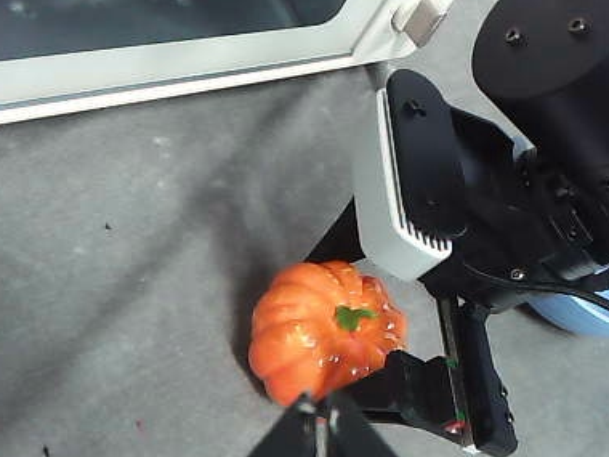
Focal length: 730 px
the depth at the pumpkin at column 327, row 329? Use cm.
35.2 cm
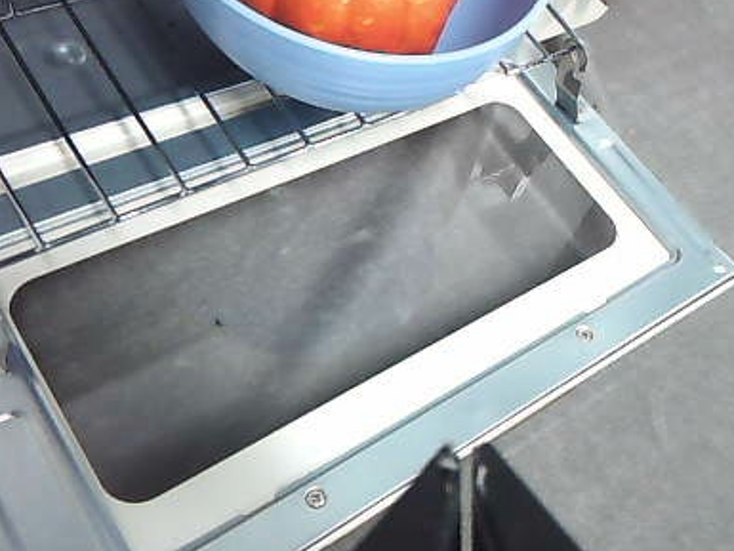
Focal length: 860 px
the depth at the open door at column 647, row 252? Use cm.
35.7 cm
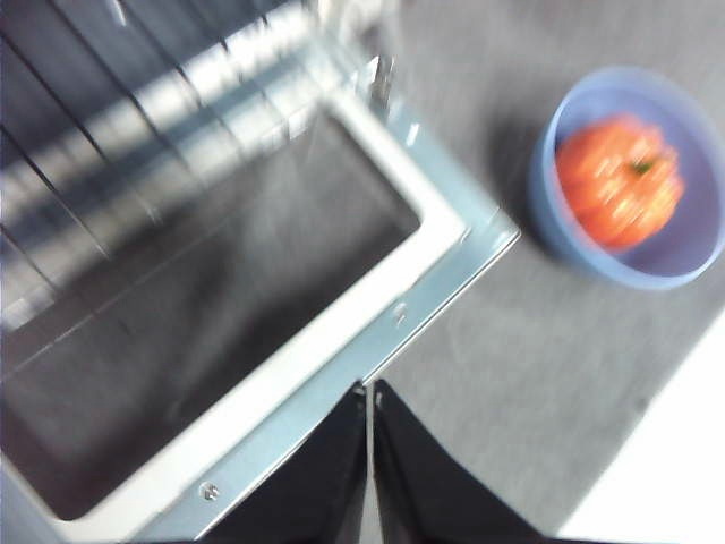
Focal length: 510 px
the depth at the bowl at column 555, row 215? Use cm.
30.8 cm
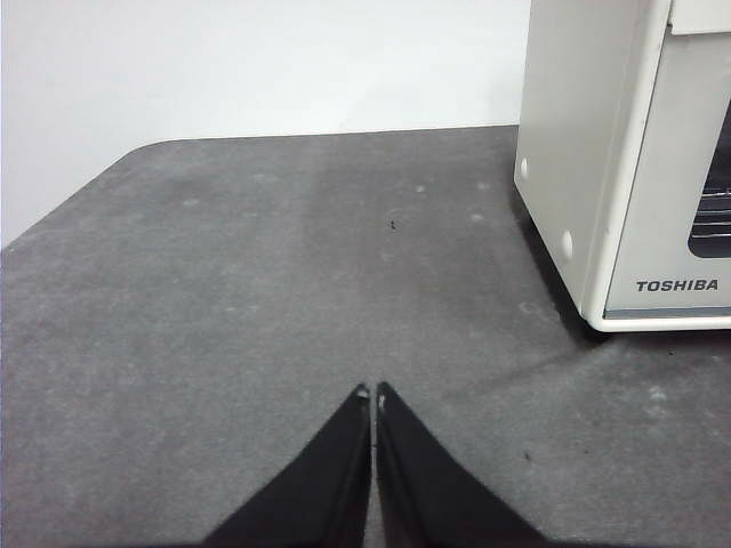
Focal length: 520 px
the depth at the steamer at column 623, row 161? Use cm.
23.2 cm
